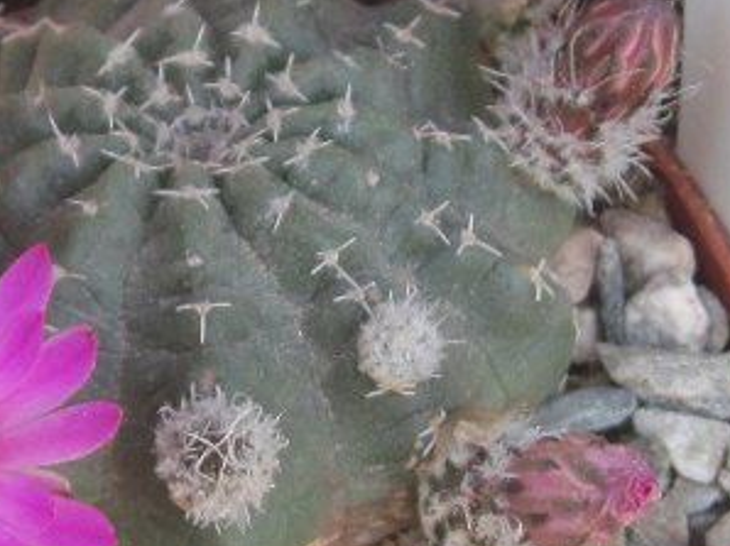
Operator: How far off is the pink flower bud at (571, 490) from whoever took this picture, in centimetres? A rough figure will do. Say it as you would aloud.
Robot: Twenty-three centimetres.
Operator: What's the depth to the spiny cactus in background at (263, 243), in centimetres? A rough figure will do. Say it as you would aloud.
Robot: Twenty-three centimetres.
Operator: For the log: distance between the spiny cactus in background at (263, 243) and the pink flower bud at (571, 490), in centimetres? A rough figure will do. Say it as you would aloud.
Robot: Three centimetres.
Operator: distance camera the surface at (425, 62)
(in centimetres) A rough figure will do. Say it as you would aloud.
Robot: Twenty-five centimetres.
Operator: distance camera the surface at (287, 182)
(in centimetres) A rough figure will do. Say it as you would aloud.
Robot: Twenty-four centimetres.
